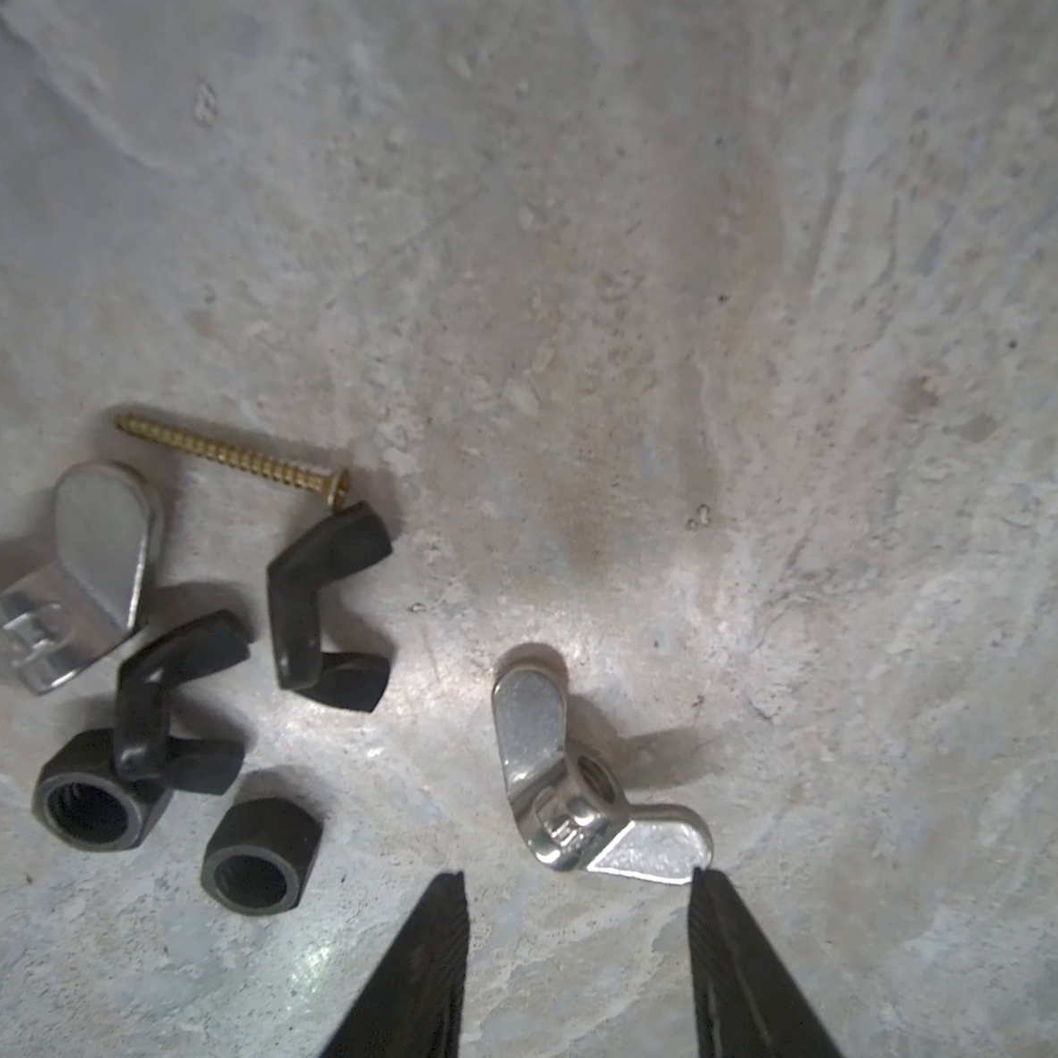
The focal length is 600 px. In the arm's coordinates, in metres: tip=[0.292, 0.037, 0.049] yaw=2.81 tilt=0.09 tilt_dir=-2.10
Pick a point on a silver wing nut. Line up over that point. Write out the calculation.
Silver wing nut: at (585, 785)
Spot straight below the gripper: (568, 792)
Error right in the picture ≈ 0.003 m
Error up in the picture ≈ 0.000 m
Picture right, in the arm's axes = (cos(yaw), sin(yaw)) = (cos(2.81), sin(2.81)) = (-0.946, 0.326)
Picture up, in the arm's axes = (-sin(yaw), cos(yaw)) = (-0.326, -0.946)
Move = error right × picture right + error up × picture up = 0.003 × (-0.946, 0.326) + 0.000 × (-0.326, -0.946) = (-0.003, 0.001) m
Target = tip + move = (0.292, 0.037) + (-0.003, 0.001) = (0.289, 0.038) m
Distance to move = √((-0.003)² + 0.001²) = 0.003 m
Lined up before moving (within 0.02 m)? 0.003 < 0.02, so yes
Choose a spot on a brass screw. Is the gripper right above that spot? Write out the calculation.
Brass screw: at (233, 462)
Spot straight below the gripper: (568, 792)
Error right in the picture ≈ -0.055 m
Error up in the picture ≈ 0.060 m
Picture right, in the arm's axes = (cos(yaw), sin(yaw)) = (cos(2.81), sin(2.81)) = (-0.946, 0.326)
Picture up, in the arm's axes = (-sin(yaw), cos(yaw)) = (-0.326, -0.946)
Move = error right × picture right + error up × picture up = -0.055 × (-0.946, 0.326) + 0.060 × (-0.326, -0.946) = (0.032, -0.075) m
Target = tip + move = (0.292, 0.037) + (0.032, -0.075) = (0.324, -0.038) m
Distance to move = √(0.032² + (-0.075)²) = 0.082 m
Lined up (within 0.02 m)? 0.082 ≥ 0.02, so no
